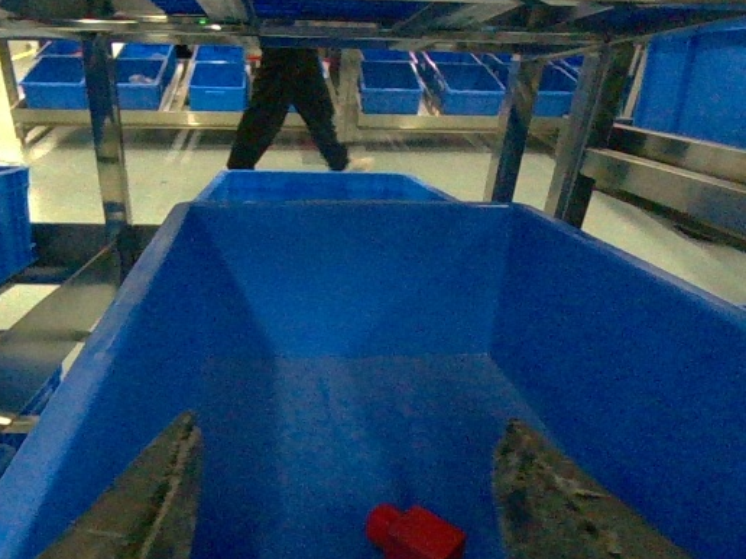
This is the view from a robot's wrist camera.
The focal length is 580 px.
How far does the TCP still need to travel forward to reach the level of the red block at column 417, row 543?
about 5.8 in
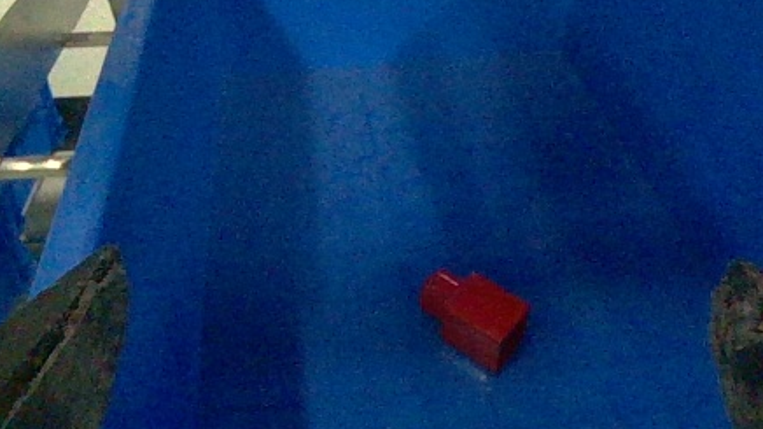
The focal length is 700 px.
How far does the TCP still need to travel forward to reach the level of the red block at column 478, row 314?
about 7.7 in
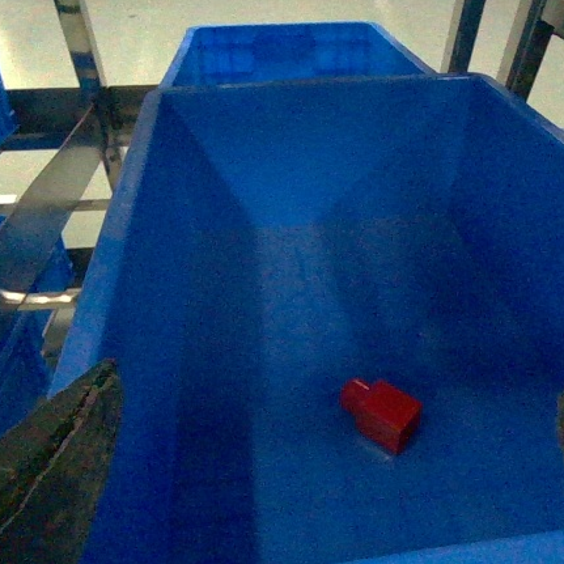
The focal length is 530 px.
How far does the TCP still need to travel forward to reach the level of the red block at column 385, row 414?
about 7.6 in
